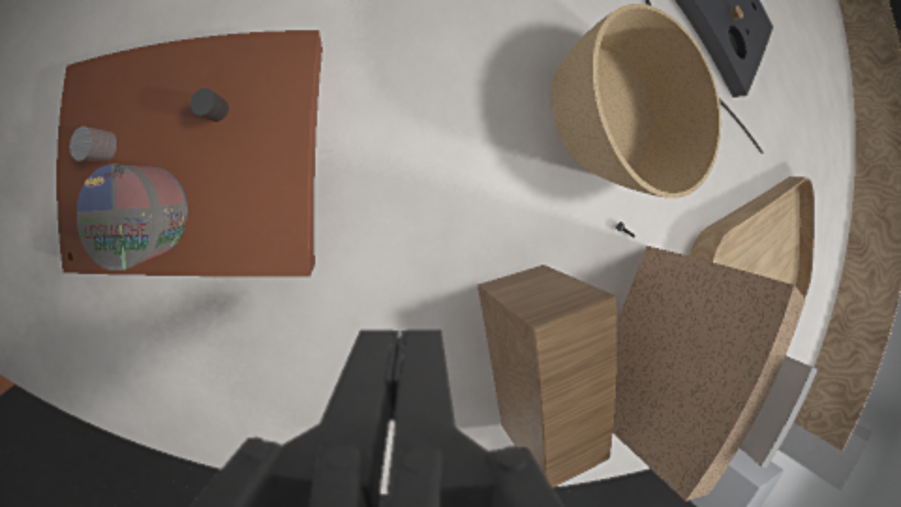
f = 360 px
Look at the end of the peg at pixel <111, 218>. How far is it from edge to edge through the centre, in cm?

4.6cm.

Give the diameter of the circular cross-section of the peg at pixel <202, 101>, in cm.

1.3cm.

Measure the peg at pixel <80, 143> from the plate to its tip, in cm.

2.4cm.

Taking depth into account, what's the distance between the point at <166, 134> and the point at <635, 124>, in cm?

30.3cm.

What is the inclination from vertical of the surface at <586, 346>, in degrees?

90°.

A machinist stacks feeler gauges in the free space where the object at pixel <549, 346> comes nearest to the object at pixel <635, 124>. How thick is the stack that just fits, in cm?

6.1cm.

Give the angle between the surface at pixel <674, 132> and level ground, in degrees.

78°.

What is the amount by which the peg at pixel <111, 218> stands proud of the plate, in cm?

3.8cm.

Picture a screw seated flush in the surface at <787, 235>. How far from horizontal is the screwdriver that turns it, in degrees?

90°.

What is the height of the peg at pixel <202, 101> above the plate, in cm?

2.0cm.

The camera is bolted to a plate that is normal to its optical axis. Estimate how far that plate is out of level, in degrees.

19°.

